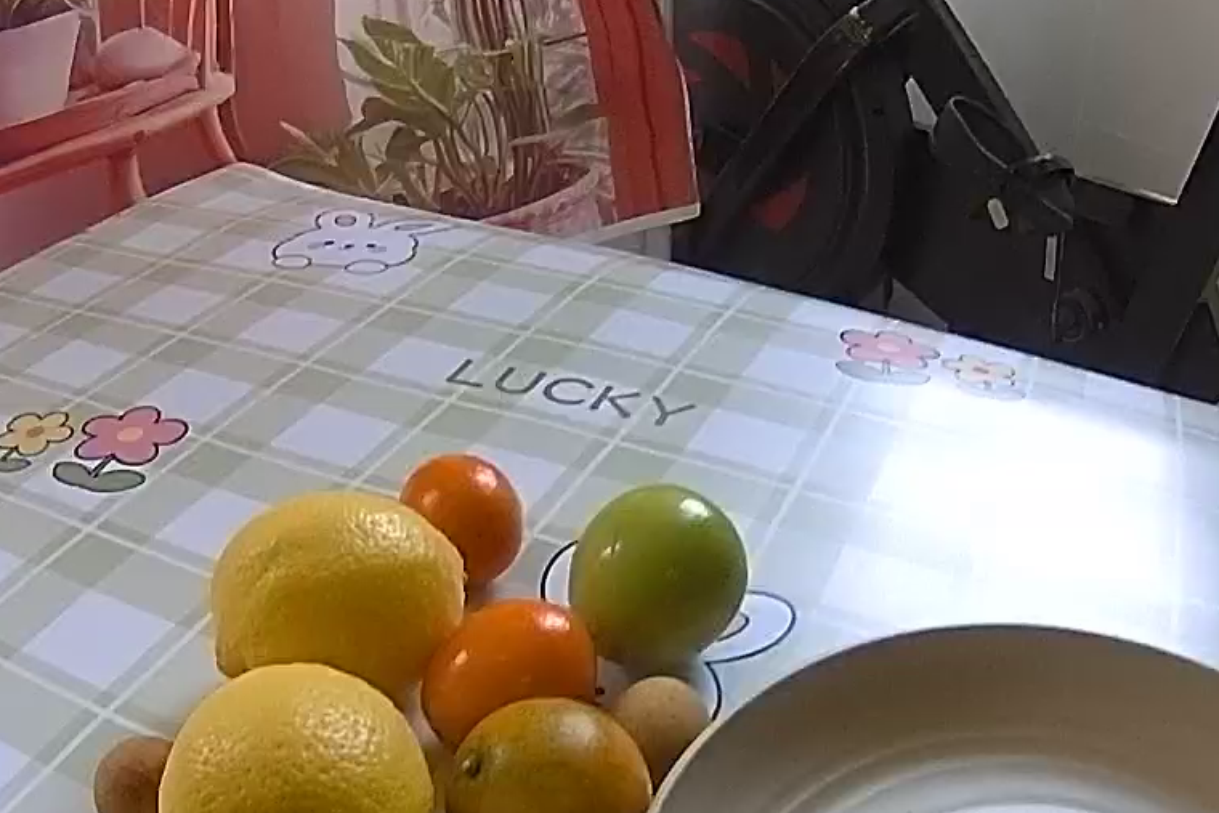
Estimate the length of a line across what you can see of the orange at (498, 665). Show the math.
Real size ≈ 4.1 cm
Edge pixels: (421, 691), (589, 636)
Size in the image = sqrt((589 - 421)^2 + (691 - 636)^2) = 177 px
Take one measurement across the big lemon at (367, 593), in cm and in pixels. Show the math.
Real size ≈ 6.0 cm
Edge pixels: (214, 572), (462, 606)
Size in the image = sqrt((462 - 214)^2 + (606 - 572)^2) = 250 px
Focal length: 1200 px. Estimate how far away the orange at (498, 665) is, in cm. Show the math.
Distance = focal length * real size / size in the image = 1200 * 4.1 / 177 = 27.8 cm
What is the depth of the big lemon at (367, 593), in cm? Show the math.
Distance = focal length * real size / size in the image = 1200 * 6.0 / 250 = 28.8 cm
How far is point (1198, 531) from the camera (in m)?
0.371
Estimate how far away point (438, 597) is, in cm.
28.7
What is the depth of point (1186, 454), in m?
0.411
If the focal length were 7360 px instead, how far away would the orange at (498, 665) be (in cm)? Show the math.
Distance = focal length * real size / size in the image = 7360 * 4.1 / 177 = 170.5 cm
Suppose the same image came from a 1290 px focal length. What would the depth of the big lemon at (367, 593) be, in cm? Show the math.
Distance = focal length * real size / size in the image = 1290 * 6.0 / 250 = 31.0 cm
